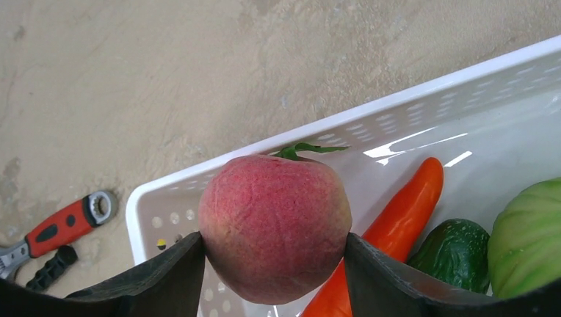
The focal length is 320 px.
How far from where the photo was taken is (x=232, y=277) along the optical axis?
122 millimetres

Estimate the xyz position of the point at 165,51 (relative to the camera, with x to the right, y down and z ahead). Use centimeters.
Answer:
(-10.7, -9.9, 29.6)

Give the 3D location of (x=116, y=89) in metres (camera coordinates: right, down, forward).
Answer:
(-0.165, -0.069, 0.319)

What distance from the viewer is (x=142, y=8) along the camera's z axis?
0.308 metres

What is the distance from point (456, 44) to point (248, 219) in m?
0.179

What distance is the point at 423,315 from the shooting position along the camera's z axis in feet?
0.216

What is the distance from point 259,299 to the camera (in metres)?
0.125

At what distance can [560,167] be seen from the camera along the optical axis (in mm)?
180

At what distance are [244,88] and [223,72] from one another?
0.026 m

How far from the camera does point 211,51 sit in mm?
276

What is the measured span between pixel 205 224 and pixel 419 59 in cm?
17.6

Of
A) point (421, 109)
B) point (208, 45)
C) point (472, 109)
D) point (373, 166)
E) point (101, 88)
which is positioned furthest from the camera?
point (101, 88)

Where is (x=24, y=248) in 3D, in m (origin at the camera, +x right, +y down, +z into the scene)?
(-0.292, 0.103, 0.357)

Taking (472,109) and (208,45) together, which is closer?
(472,109)

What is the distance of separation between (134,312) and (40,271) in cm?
36.7

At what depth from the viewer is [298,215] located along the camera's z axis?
0.120m

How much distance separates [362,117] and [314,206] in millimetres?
49

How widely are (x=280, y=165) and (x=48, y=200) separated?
1.137ft

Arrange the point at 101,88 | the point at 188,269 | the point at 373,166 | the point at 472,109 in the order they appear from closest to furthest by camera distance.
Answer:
1. the point at 188,269
2. the point at 472,109
3. the point at 373,166
4. the point at 101,88

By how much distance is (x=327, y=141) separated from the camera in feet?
0.571

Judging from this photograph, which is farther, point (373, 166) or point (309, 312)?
point (373, 166)

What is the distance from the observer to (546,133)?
7.18 inches

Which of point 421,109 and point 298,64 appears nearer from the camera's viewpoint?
point 421,109
